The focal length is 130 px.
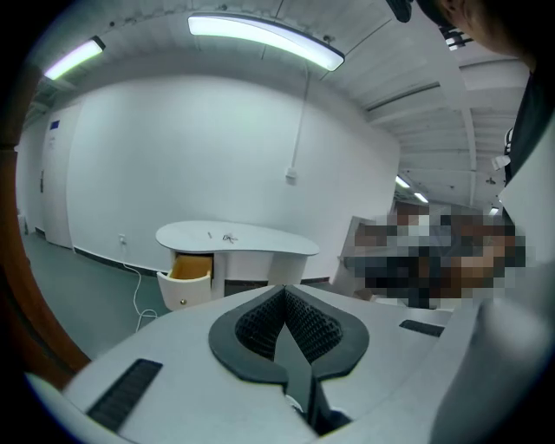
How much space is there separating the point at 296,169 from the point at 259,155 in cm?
39.7

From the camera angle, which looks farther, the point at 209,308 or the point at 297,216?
the point at 297,216

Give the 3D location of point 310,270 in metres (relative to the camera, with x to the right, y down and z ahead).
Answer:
(0.418, 0.681, 1.705)

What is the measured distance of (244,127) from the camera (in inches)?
42.09

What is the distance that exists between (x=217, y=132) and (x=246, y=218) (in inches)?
34.62

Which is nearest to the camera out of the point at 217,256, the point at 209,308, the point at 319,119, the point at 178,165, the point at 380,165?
the point at 209,308

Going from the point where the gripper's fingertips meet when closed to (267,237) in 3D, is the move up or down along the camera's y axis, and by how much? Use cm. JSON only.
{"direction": "down", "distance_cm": 7.7}

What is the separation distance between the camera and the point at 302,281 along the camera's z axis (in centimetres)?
169.8

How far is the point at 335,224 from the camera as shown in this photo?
1619mm

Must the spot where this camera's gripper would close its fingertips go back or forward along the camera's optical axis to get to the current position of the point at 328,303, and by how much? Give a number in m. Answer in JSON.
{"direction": "back", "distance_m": 0.038}

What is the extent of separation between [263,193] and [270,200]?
107mm

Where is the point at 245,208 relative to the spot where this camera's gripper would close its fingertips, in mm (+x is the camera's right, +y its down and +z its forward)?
(-348, -180, 1155)

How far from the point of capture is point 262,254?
144.7cm

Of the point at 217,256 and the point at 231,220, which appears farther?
the point at 231,220

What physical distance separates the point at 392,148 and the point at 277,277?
262.0 centimetres

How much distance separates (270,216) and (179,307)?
107.8 centimetres

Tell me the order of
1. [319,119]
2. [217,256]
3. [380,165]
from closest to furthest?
[217,256]
[319,119]
[380,165]

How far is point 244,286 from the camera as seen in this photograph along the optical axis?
1.458 m

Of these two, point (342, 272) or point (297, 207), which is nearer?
point (297, 207)

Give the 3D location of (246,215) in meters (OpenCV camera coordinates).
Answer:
(-0.336, -0.059, 1.284)

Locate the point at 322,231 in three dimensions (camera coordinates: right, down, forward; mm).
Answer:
(523, 132, 1589)

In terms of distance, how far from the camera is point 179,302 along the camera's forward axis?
0.453 m

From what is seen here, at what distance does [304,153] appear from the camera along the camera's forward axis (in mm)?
1290

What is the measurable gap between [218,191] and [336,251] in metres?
1.662

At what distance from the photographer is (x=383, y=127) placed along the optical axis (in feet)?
4.898

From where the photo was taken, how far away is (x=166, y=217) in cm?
105.3

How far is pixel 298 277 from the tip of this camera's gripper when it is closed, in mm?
1113
